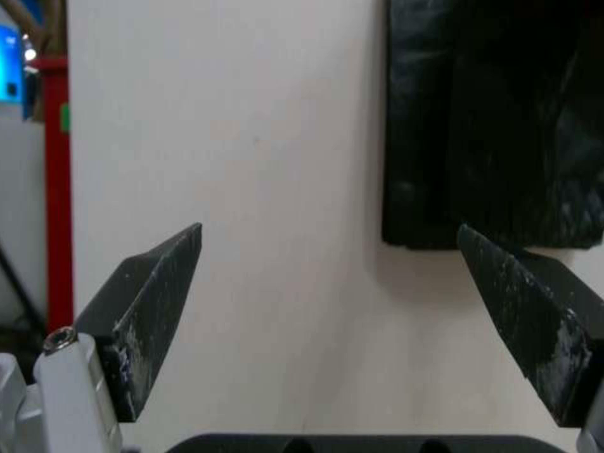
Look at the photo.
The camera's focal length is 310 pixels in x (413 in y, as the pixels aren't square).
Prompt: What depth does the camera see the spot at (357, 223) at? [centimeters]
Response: 43.4 cm.

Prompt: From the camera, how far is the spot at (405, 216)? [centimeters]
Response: 37.5 cm.

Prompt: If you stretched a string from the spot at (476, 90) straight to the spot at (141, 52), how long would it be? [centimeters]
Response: 45.3 cm.

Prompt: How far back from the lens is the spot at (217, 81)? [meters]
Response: 0.434 m.

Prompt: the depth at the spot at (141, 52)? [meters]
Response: 0.441 m.

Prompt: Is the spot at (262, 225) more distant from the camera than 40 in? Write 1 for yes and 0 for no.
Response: 0

